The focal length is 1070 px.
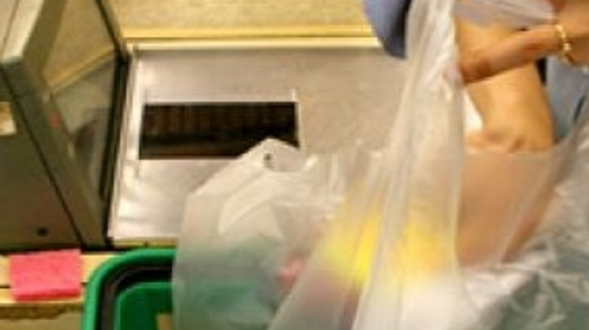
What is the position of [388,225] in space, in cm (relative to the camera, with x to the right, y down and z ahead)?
(6, 4, 71)

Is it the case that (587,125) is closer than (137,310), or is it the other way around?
(587,125)

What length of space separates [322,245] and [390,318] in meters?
0.10

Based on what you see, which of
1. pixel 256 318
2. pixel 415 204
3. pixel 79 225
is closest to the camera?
pixel 415 204

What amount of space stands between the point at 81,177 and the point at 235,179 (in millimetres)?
206

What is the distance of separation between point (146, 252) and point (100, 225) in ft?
0.38

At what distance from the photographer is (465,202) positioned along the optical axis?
774 millimetres

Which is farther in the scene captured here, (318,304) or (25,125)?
(25,125)

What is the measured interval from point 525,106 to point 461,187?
121mm

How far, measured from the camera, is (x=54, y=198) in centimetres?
99

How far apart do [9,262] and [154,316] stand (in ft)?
0.52

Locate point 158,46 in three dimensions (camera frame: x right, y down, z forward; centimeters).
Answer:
(-17, -15, 134)

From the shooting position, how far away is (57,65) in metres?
1.02

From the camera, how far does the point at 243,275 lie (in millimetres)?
839

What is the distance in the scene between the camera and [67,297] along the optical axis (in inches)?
38.7

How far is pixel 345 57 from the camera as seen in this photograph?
133 centimetres

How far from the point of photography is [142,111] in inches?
48.5

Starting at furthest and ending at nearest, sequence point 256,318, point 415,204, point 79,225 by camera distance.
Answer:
point 79,225, point 256,318, point 415,204

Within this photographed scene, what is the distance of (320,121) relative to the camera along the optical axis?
122cm

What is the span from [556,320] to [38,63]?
49cm

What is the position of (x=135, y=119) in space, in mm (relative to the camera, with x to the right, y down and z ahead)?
(-181, -52, 1217)

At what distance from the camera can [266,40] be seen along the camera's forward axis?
4.44ft

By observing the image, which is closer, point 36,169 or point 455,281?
point 455,281
